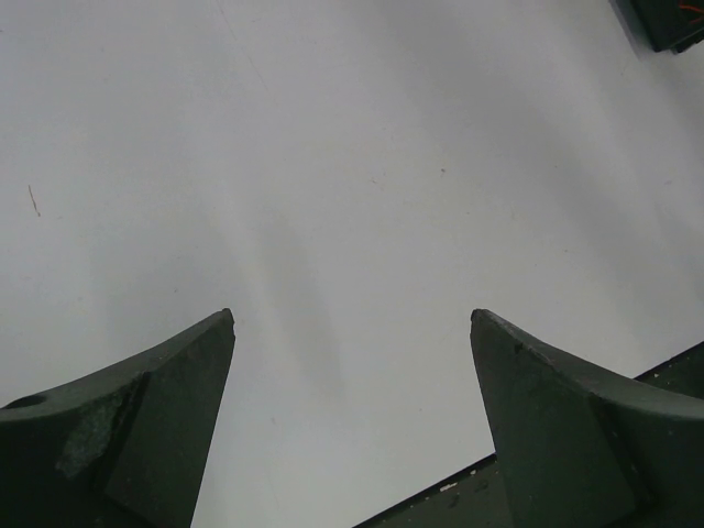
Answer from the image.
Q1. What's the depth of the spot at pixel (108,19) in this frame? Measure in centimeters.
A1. 35.9

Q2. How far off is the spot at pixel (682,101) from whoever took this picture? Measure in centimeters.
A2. 49.6

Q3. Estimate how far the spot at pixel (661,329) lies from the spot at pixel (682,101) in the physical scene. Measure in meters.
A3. 0.276

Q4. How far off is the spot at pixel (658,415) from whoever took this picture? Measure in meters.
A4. 0.059

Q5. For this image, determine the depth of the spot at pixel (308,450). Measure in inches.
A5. 12.8

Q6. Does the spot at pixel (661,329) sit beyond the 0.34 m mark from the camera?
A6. yep

